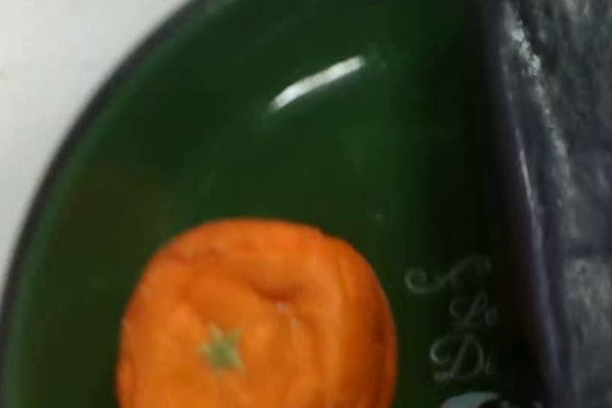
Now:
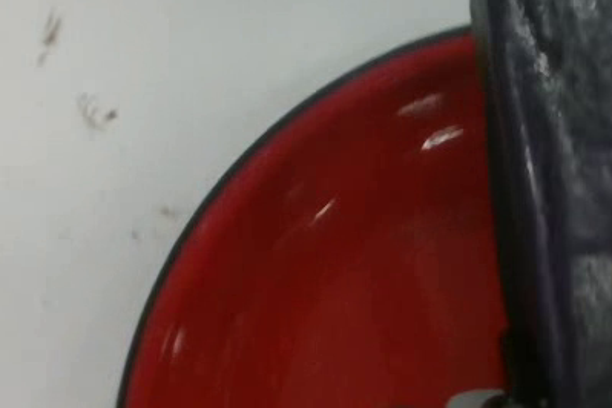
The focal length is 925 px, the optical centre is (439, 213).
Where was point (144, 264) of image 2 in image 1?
out of view
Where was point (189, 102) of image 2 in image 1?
out of view
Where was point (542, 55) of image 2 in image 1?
moved
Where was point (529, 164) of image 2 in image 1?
moved
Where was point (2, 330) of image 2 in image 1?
out of view
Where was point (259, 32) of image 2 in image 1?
out of view
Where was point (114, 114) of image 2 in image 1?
out of view
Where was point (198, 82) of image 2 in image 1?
out of view
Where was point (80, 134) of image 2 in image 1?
out of view
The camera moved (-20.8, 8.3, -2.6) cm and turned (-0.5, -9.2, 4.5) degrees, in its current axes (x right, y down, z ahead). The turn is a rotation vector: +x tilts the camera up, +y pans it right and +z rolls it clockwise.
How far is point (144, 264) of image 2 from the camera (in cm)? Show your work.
Match in image 1: out of view, so can't triangulate
Depth by eye ≈ 30.1 cm
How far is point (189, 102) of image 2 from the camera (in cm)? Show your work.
Match in image 1: out of view, so can't triangulate
Depth by eye ≈ 31.1 cm
